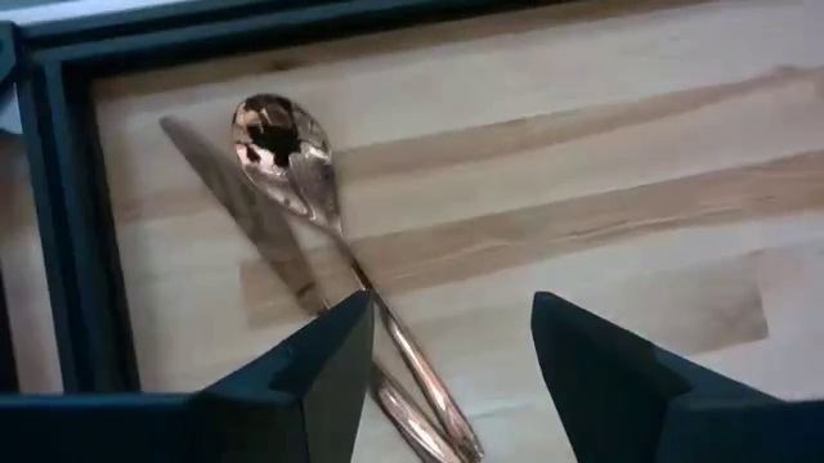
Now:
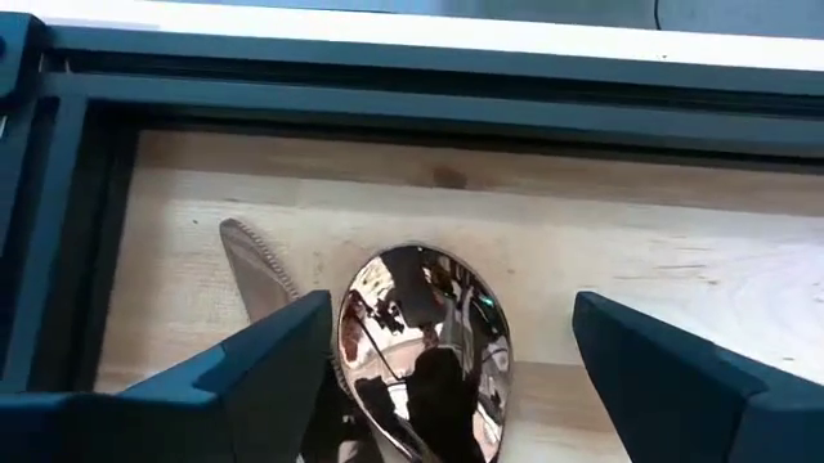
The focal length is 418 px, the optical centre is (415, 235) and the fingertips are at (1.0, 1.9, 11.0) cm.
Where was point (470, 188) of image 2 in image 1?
[295, 67]
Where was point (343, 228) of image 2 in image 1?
[228, 107]
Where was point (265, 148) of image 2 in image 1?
[170, 74]
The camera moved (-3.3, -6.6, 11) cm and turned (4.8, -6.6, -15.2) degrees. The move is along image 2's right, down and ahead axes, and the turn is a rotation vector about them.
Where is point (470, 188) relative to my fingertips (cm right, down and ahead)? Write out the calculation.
Same point in image 1: (295, 67)
Lens distortion: small
Corrected for the turn = (295, 67) rotated by (-4.8, 6.6, 15.2) degrees = (389, 91)
Disparity in y = 91 - 188 = -97 px
Pixels from centre = 91 - 235 = -144 px
Depth = (focal length * move down - pixels from centre * move ahead) / disparity = (418 * (-6.6) - (-144) * 11) / (-97) = (-2758.8 - (-1584)) / (-97) = -1174.8 / (-97) = 12.1 cm
Right of the camera = (x - centre x) * depth / focal length = (470 - 415) * 12.1 / 418 = 1.6 cm
Down from the camera = (y - centre y) * depth / focal length = (188 - 235) * 12.1 / 418 = -1.4 cm
From the fingertips = (right, down, depth) - fingertips = (1.6, -1.4, 12.1) - (1.0, 1.9, 11.0) = (0.6, -3.3, 1.1) cm
Between the fingers? no
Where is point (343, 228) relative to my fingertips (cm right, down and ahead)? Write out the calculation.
Same point in image 1: (228, 107)
Lens distortion: small
Corrected for the turn = (228, 107) rotated by (-4.8, 6.6, 15.2) degrees = (319, 113)
Disparity in y = 113 - 228 = -115 px
Pixels from centre = 113 - 235 = -122 px
Depth = (focal length * move down - pixels from centre * move ahead) / disparity = (418 * (-6.6) - (-122) * 11) / (-115) = (-2758.8 - (-1342)) / (-115) = -1416.8 / (-115) = 12.3 cm
Right of the camera = (x - centre x) * depth / focal length = (343 - 415) * 12.3 / 418 = -2.1 cm
Down from the camera = (y - centre y) * depth / focal length = (228 - 235) * 12.3 / 418 = -0.2 cm
From the fingertips = (right, down, depth) - fingertips = (-2.1, -0.2, 12.3) - (1.0, 1.9, 11.0) = (-3.1, -2.1, 1.3) cm
Between the fingers? no
